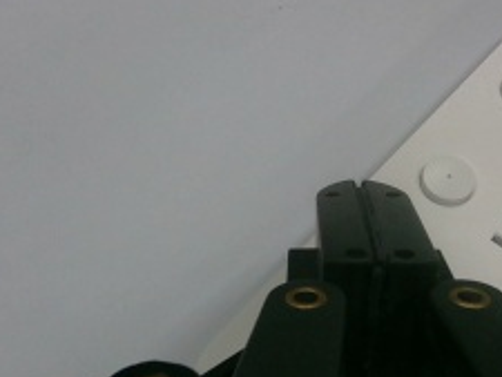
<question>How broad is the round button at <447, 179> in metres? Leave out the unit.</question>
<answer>0.014</answer>
